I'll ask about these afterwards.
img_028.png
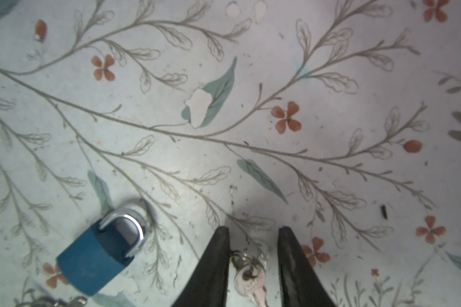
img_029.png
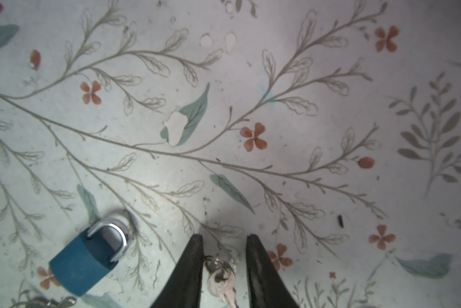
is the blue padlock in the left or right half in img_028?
left
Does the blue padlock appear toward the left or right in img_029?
left
